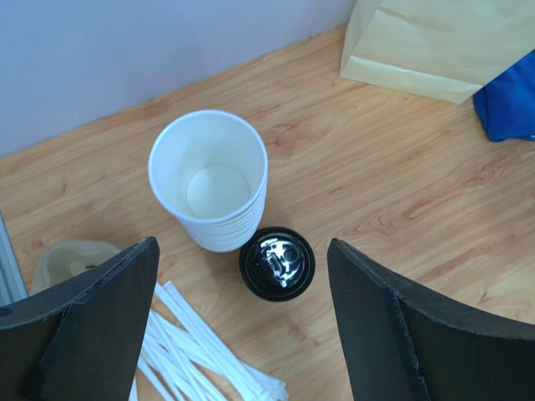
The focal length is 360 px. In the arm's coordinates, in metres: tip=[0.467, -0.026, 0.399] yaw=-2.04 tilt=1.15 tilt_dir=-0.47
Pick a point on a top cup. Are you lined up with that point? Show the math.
Top cup: at (208, 163)
Where the gripper would land if lowered vertically: (238, 291)
Offset right in the image ≈ -0.031 m
Offset up in the image ≈ 0.110 m
Image right, in the arm's axes = (cos(yaw), sin(yaw)) = (cos(-2.04), sin(-2.04)) = (-0.452, -0.892)
Image up, in the arm's axes = (-sin(yaw), cos(yaw)) = (0.892, -0.452)
Move = offset right * image right + offset up * image up = -0.031 * (-0.452, -0.892) + 0.110 * (0.892, -0.452) = (0.112, -0.022) m
New position = tip + move = (0.467, -0.026) + (0.112, -0.022) = (0.579, -0.048) m
Distance to move = sqrt(0.112^2 + (-0.022)^2) = 0.114 m
Lined up (within 0.02 m)? 0.114 >= 0.02, so no
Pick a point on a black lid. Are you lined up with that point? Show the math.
Black lid: at (275, 254)
Where the gripper would land if lowered vertically: (238, 291)
Offset right in the image ≈ 0.044 m
Offset up in the image ≈ 0.039 m
Image right, in the arm's axes = (cos(yaw), sin(yaw)) = (cos(-2.04), sin(-2.04)) = (-0.452, -0.892)
Image up, in the arm's axes = (-sin(yaw), cos(yaw)) = (0.892, -0.452)
Move = offset right * image right + offset up * image up = 0.044 * (-0.452, -0.892) + 0.039 * (0.892, -0.452) = (0.015, -0.057) m
New position = tip + move = (0.467, -0.026) + (0.015, -0.057) = (0.482, -0.083) m
Distance to move = sqrt(0.015^2 + (-0.057)^2) = 0.059 m
Lined up (within 0.02 m)? 0.059 >= 0.02, so no
